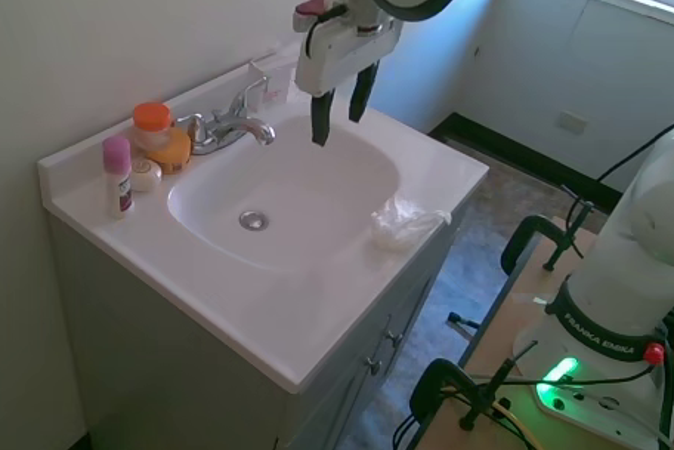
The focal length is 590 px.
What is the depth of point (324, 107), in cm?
76.1
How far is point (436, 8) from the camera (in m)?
0.56
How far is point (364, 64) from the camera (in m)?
0.77
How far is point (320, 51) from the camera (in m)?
0.68
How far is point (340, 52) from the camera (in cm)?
70.9
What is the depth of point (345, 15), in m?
0.69
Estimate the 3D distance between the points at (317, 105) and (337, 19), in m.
0.12
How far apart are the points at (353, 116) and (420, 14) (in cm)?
29.7
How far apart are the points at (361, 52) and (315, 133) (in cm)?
12.5
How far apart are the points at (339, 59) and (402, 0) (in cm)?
15.5
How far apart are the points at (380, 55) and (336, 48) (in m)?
0.13
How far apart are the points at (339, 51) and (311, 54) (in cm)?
4.3
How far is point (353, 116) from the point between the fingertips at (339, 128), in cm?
3.9
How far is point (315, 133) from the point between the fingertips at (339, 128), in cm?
5.2
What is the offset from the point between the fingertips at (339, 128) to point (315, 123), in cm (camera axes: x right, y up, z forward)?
-3.7, -0.2, -4.8
